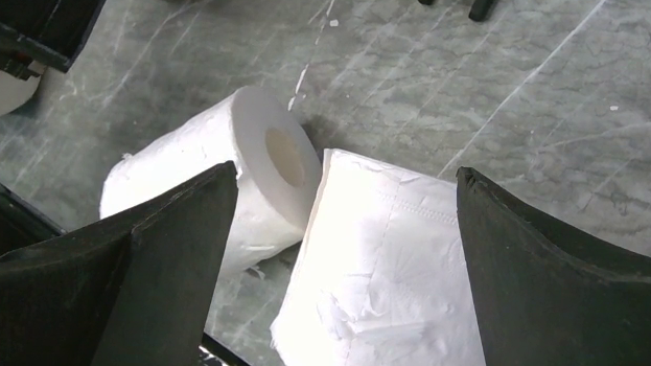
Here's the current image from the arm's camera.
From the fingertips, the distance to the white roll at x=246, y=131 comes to 122 mm.
